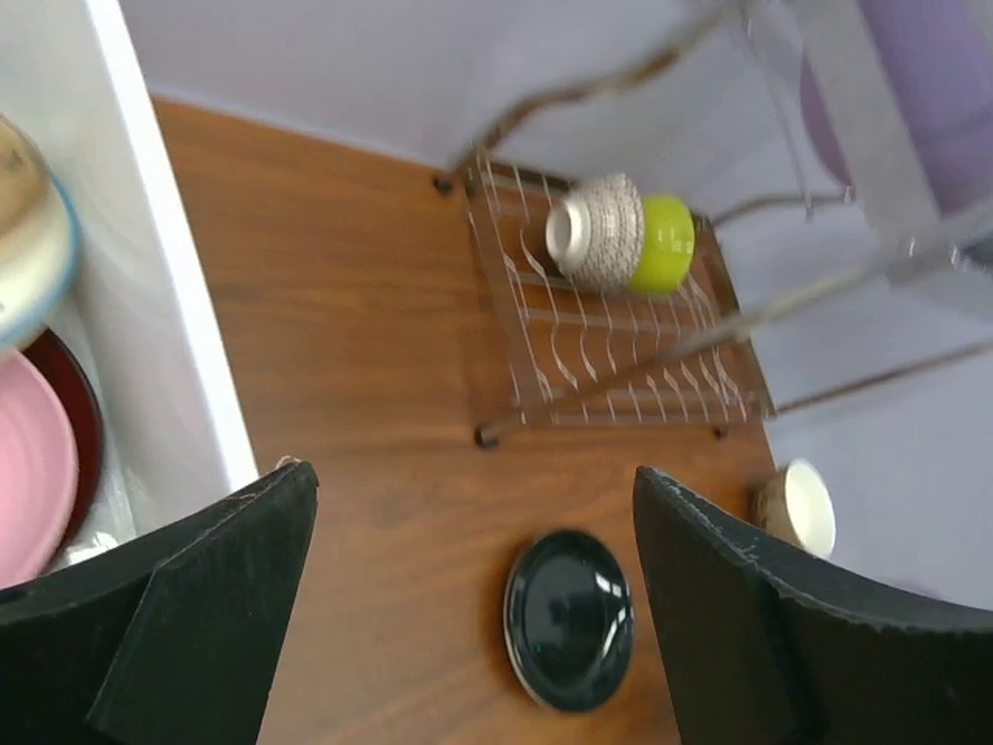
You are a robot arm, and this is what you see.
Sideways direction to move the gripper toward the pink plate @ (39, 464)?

left

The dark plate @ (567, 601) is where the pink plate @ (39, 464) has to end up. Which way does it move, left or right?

right

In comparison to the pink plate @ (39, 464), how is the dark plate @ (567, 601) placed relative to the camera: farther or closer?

farther

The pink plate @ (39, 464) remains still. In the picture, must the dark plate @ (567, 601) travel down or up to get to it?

up

